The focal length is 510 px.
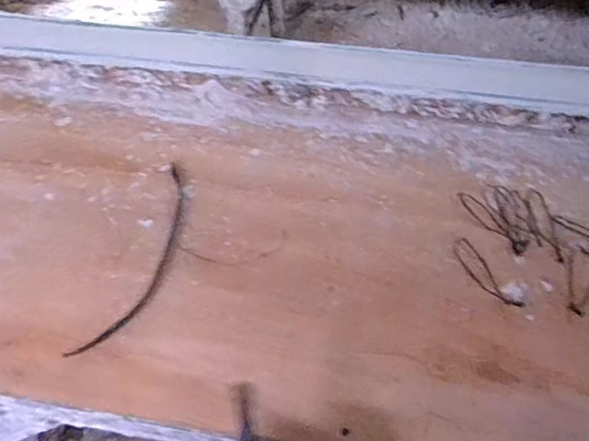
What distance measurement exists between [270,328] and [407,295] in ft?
0.51

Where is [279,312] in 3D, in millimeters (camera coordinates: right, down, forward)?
(-16, 100, 557)

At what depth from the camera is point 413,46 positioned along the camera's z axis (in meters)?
2.52

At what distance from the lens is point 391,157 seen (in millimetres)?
703

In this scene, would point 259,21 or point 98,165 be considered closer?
point 98,165

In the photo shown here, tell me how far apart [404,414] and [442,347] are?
82mm

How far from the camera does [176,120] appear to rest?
76.3 centimetres

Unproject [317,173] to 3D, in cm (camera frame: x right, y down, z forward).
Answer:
(3.1, -6.3, 68.5)

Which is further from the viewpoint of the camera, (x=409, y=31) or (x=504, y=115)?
(x=409, y=31)

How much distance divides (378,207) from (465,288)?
151 millimetres

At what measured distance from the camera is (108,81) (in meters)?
0.83

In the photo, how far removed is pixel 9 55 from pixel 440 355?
2.579ft

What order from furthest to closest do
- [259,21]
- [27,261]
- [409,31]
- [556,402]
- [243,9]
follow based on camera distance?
[409,31] > [259,21] > [243,9] > [27,261] > [556,402]

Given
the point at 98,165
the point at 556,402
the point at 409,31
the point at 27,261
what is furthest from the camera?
the point at 409,31

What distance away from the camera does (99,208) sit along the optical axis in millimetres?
660

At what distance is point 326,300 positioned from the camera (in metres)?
0.56

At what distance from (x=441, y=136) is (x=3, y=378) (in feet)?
2.00

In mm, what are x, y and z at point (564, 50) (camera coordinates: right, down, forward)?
(1317, -831, 2406)

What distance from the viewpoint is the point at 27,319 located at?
561 millimetres

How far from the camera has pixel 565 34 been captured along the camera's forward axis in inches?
92.81

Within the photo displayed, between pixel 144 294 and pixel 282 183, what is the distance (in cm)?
22.4

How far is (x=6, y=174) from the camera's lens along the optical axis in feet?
2.32

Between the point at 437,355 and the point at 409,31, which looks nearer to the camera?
the point at 437,355
